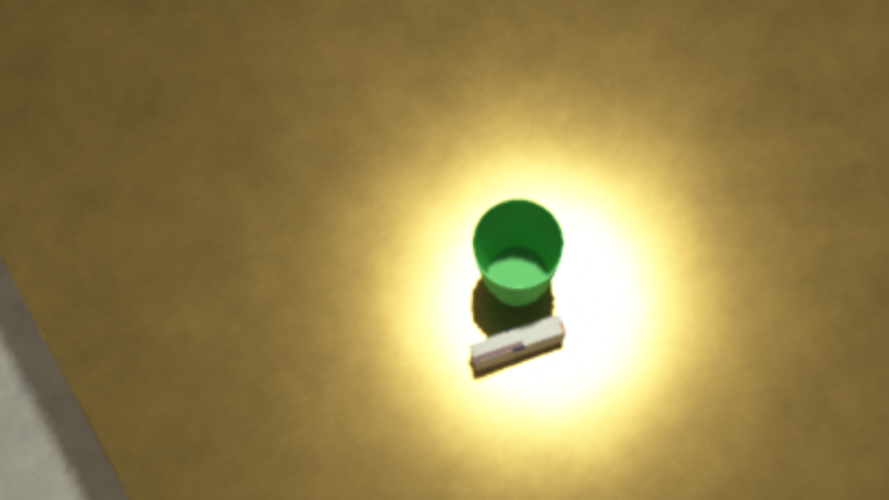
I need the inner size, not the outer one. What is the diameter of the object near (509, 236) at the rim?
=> 70 millimetres
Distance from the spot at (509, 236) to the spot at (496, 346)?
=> 97 millimetres
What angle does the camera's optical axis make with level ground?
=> 74 degrees
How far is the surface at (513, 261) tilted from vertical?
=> 89 degrees
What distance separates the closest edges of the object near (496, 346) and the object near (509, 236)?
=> 18 millimetres
